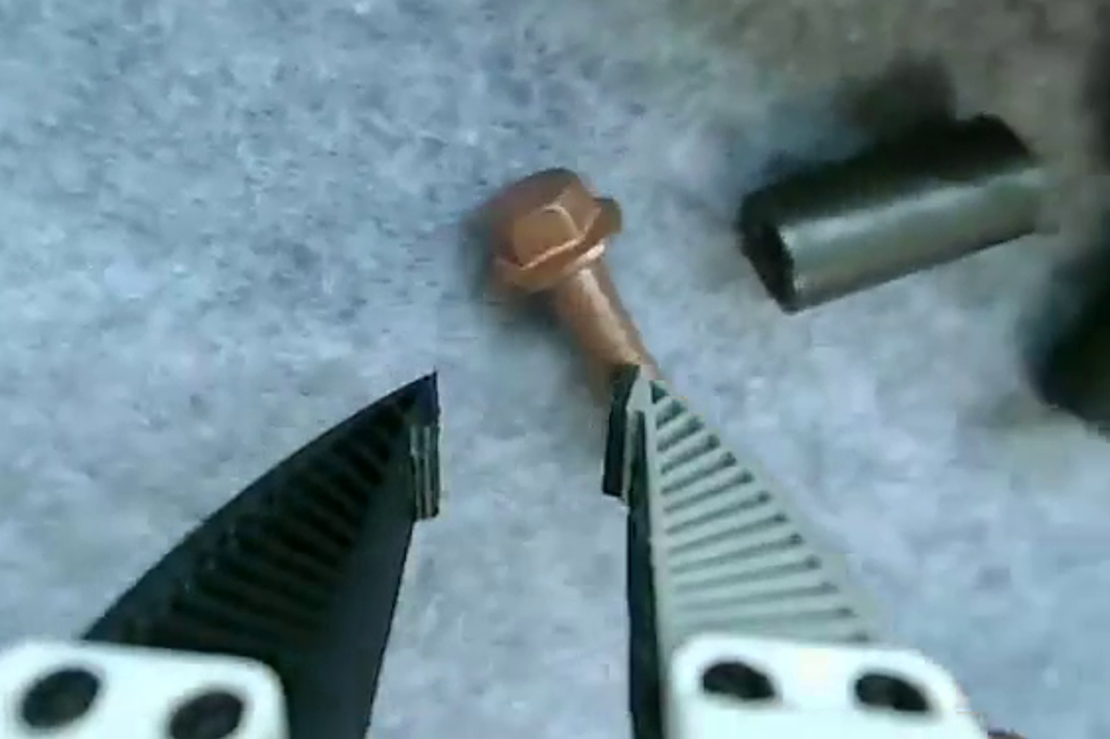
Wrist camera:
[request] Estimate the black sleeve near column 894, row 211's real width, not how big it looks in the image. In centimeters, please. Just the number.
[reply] 1.9
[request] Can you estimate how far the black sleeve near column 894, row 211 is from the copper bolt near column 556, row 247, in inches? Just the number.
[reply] 1.8
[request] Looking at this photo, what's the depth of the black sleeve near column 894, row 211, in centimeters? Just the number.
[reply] 12.2
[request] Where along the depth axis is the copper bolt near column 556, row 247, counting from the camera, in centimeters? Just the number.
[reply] 12.4
